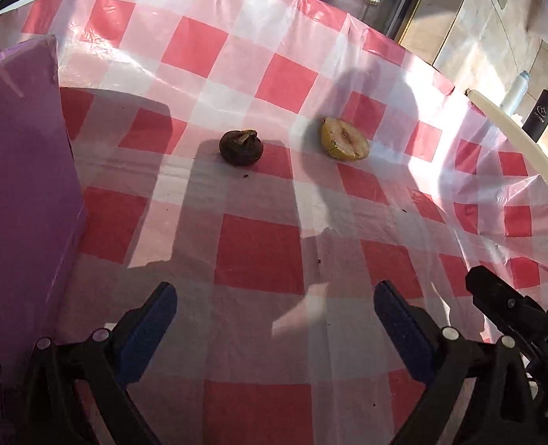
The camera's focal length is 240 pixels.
(1) Guess how far the yellow halved fruit is from the lens.
Solution: Approx. 0.258 metres
(2) Tell me the distance between the point at [416, 227] and the point at [357, 27].
Solution: Approx. 0.238 metres
(3) Where in the image can you see a red-and-white checked tablecloth?
Solution: [258, 253]
(4) Any dark wrinkled fruit in view?
Solution: Yes
